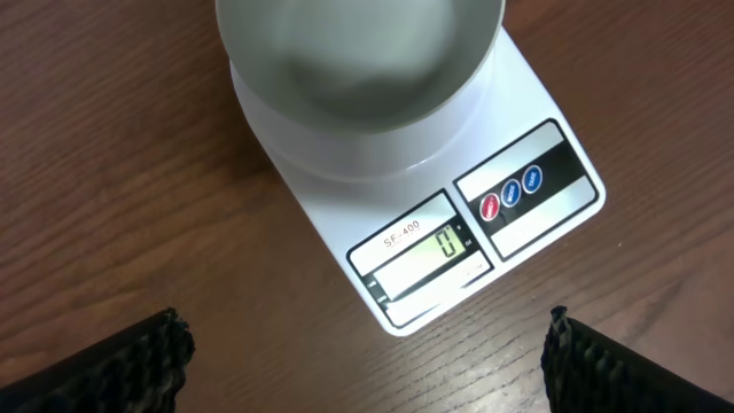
the bowl near (x=361, y=69) distance from lens = 19.6 cm.
gripper move toward the scale near (x=522, y=145) = Right by 8.6 cm, then up by 1.1 cm, then forward by 13.2 cm.
hand lateral shift for the bowl near (x=361, y=69) = Left by 0.4 cm.
